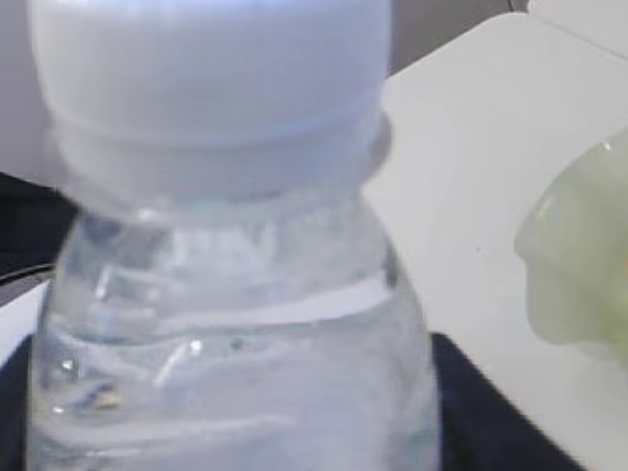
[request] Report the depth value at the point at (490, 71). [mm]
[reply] The point at (490, 71) sits about 814 mm away.
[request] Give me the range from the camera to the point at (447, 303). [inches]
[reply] Roughly 24.0 in.
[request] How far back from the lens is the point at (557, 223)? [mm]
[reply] Roughly 559 mm from the viewpoint.
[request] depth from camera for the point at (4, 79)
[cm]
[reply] Roughly 114.6 cm from the viewpoint.
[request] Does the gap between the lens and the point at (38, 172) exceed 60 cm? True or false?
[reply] True
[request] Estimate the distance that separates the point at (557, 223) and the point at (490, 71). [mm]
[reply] That's roughly 289 mm.
